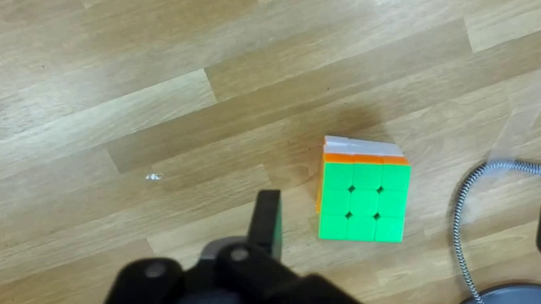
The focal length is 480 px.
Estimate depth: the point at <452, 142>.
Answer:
About 0.336 m
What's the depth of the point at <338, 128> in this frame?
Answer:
About 0.339 m
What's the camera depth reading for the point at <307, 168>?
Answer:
About 0.350 m
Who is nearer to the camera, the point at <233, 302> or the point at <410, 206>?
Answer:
The point at <233, 302>
